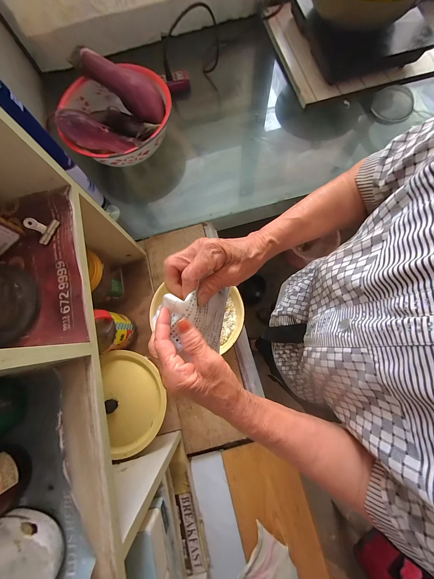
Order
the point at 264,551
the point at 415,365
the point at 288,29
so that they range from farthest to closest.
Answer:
the point at 288,29 → the point at 264,551 → the point at 415,365

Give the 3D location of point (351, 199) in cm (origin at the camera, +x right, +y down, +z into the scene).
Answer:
(17.8, -11.9, 28.3)

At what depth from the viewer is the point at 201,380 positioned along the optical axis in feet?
0.690

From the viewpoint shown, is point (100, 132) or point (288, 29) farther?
point (288, 29)

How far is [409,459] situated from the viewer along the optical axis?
16.5 cm

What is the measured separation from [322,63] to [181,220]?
0.647m

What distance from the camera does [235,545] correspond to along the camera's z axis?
0.506m

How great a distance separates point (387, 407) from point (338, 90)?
0.807m

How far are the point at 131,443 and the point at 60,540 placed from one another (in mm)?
226

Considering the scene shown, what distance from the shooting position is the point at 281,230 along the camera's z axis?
273 millimetres

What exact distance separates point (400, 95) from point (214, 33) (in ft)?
2.033

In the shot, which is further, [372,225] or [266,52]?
[266,52]

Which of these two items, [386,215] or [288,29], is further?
[288,29]

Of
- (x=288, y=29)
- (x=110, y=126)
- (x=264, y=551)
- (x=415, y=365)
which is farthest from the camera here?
(x=288, y=29)

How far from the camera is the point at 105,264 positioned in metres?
0.578

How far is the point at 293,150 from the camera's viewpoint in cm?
69.3

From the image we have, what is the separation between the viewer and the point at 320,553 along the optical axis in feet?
1.601

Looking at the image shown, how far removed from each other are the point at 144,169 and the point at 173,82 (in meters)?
0.254

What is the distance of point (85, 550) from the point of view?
229mm

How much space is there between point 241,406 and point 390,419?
0.130 meters

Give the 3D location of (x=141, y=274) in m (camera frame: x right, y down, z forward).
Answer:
(-0.216, -0.042, 0.618)

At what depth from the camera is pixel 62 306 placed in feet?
0.958

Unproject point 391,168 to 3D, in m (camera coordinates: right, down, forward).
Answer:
(0.198, -0.137, 0.243)
